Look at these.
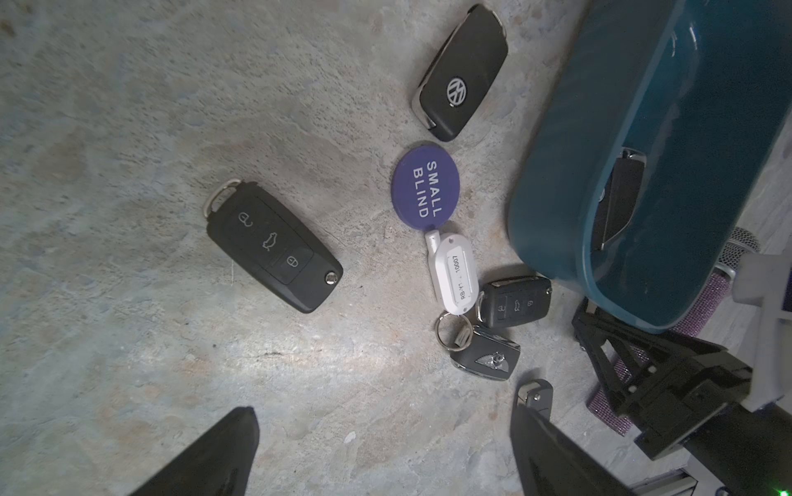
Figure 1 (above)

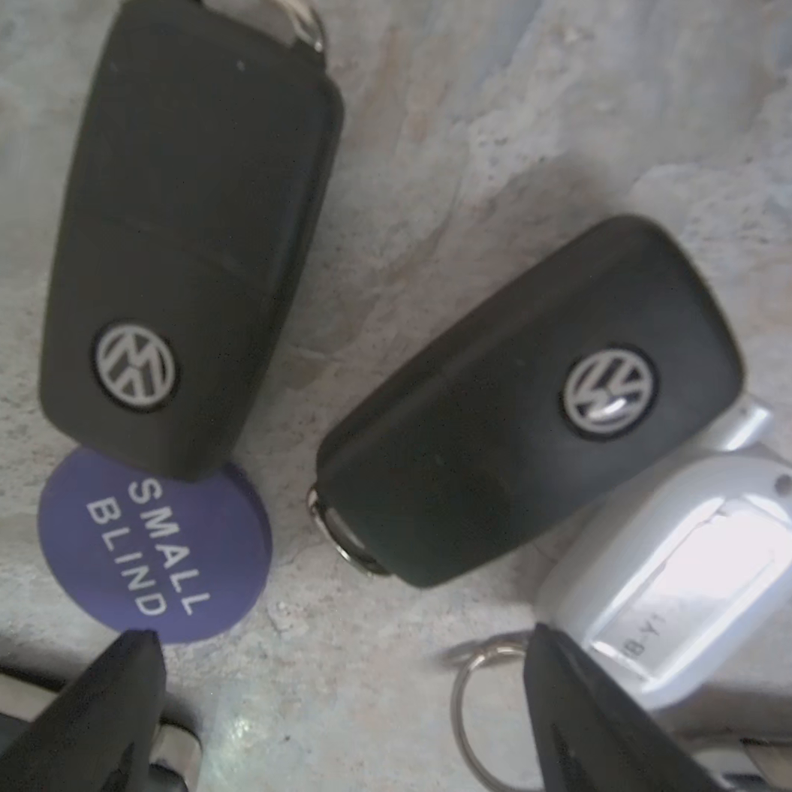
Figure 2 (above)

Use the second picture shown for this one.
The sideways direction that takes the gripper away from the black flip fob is left.
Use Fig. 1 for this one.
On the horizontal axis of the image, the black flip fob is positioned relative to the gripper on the left.
